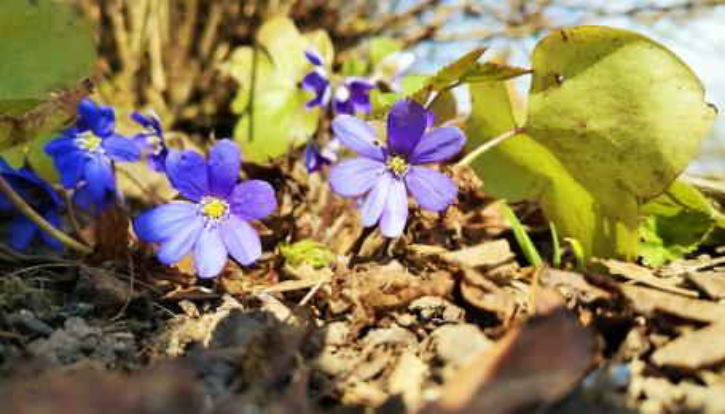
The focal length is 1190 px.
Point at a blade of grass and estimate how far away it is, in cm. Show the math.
Position in the image: (523, 239)
Edge pixels: (504, 204), (539, 268)
Size in pixels = sqrt((539 - 504)**2 + (268 - 204)**2) = 73 px
Physical size ~ 1.6 cm
Depth = focal length * physical size / size in pixels = 1190 * 1.6 / 73 = 26.1 cm
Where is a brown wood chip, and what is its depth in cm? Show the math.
Position in the image: (646, 277)
Edge pixels: (596, 260), (698, 295)
Size in pixels = sqrt((698 - 596)**2 + (295 - 260)**2) = 108 px
Physical size ~ 2.2 cm
Depth = focal length * physical size / size in pixels = 1190 * 2.2 / 108 = 24.2 cm
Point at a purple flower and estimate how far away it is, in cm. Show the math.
Position in the image: (209, 210)
Edge pixels: (168, 263), (241, 158)
Size in pixels = sqrt((241 - 168)**2 + (263 - 158)**2) = 128 px
Physical size ~ 2.6 cm
Depth = focal length * physical size / size in pixels = 1190 * 2.6 / 128 = 24.2 cm
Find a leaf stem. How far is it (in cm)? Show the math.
Position in the image: (489, 145)
Edge pixels: (458, 164), (521, 126)
Size in pixels = sqrt((521 - 458)**2 + (164 - 126)**2) = 74 px
Physical size ~ 1.7 cm
Depth = focal length * physical size / size in pixels = 1190 * 1.7 / 74 = 27.3 cm
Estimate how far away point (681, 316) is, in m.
0.22
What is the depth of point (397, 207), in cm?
24.4
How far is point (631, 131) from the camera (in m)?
0.25
